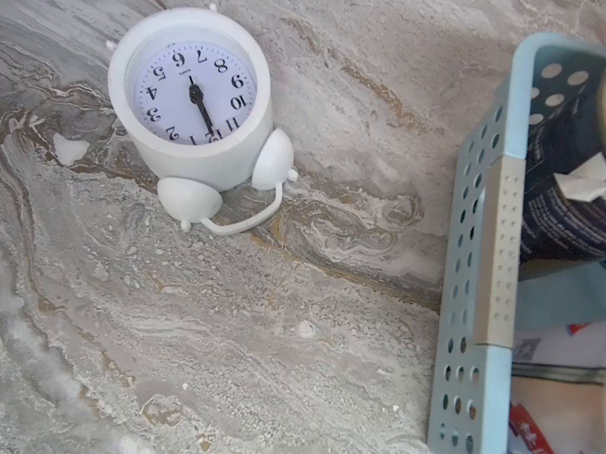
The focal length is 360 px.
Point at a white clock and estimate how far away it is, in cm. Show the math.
Position in the image: (188, 68)
Edge pixels: (139, 152), (270, 87)
Span in pixels = sqrt((270 - 139)**2 + (152 - 87)**2) = 146 px
True span ~ 7.8 cm
Distance from the camera = focal length * true span / span in pixels = 360 * 7.8 / 146 = 19.2 cm
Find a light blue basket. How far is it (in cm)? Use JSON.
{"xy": [488, 305], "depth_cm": 14.8}
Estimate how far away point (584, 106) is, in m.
0.142
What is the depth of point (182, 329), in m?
0.212
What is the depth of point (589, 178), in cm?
14.2
